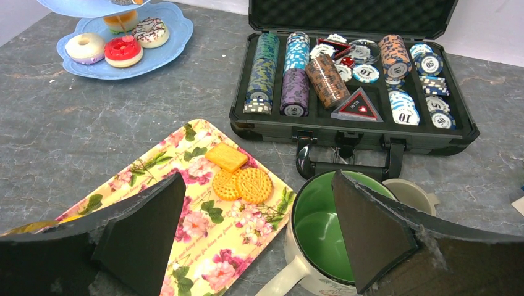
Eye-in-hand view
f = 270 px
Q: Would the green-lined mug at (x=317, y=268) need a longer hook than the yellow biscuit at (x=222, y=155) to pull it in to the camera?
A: no
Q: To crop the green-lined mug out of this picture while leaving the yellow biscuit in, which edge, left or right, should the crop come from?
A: right
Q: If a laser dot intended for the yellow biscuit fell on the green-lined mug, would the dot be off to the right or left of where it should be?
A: right
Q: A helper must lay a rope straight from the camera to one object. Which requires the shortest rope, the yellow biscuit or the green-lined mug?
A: the green-lined mug
